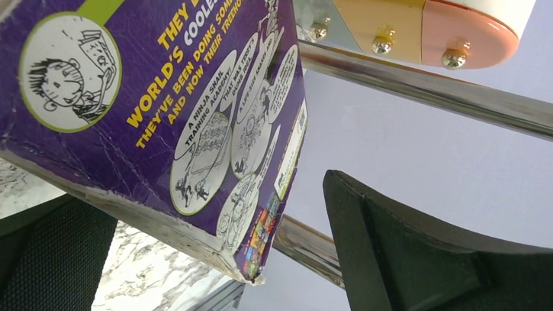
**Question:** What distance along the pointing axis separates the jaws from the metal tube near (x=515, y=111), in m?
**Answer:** 0.078 m.

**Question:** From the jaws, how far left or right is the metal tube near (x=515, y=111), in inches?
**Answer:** Right: 8.0 in.

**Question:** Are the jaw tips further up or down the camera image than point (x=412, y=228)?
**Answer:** Up.

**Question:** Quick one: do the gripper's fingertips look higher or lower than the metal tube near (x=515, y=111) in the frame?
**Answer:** Lower.

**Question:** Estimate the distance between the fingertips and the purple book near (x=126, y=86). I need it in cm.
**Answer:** 7.6 cm.

